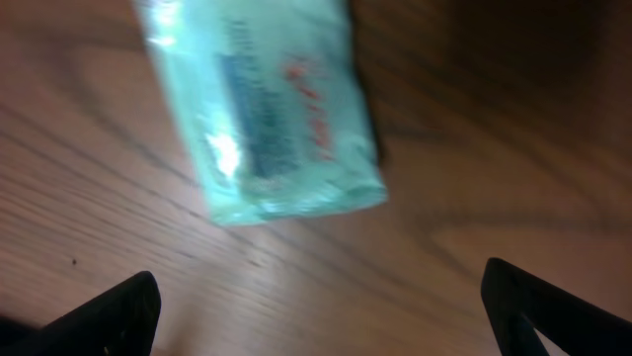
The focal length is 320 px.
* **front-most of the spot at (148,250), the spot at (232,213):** The spot at (232,213).
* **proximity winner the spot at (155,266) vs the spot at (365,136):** The spot at (365,136).
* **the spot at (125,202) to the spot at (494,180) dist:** 190 millimetres.
